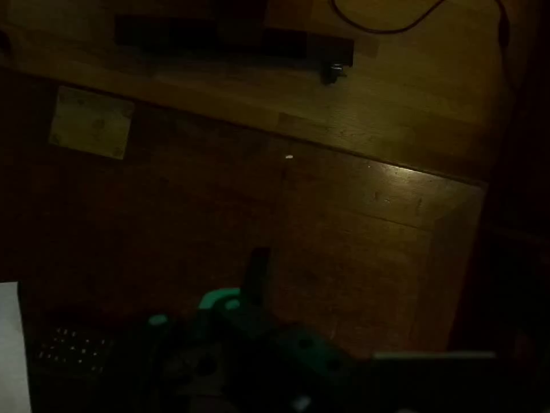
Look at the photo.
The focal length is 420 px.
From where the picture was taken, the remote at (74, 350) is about 49.7 centimeters away.
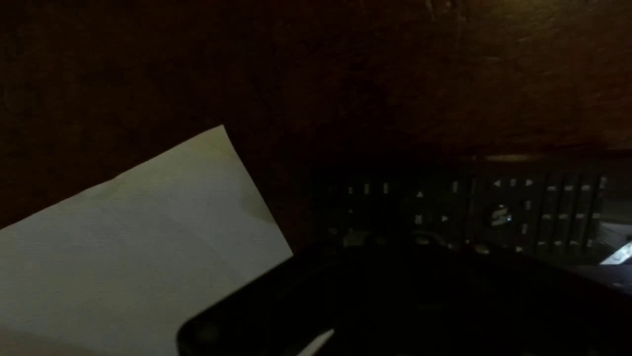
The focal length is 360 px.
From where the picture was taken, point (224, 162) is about 19.3 centimeters away.
